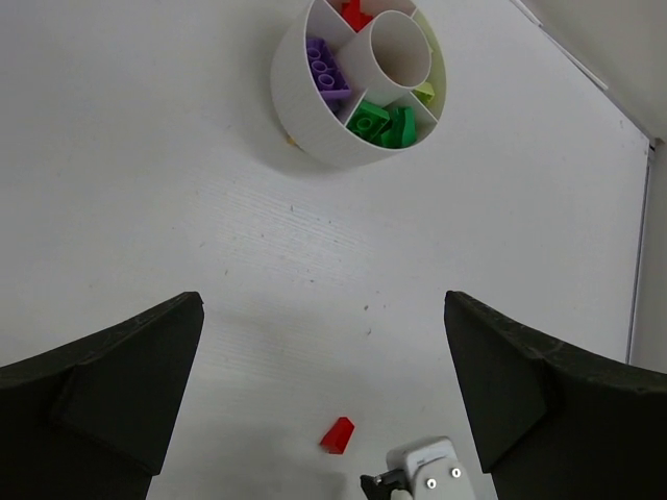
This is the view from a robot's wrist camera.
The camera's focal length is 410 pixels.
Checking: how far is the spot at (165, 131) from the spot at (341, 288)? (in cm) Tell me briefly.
Best guess: 21.6 cm.
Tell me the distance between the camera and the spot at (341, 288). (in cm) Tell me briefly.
I'd estimate 41.7 cm.
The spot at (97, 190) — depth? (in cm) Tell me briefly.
That's 31.0 cm.
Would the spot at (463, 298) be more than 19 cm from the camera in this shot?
No
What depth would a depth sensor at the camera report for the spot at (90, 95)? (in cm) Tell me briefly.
I'd say 30.9 cm.
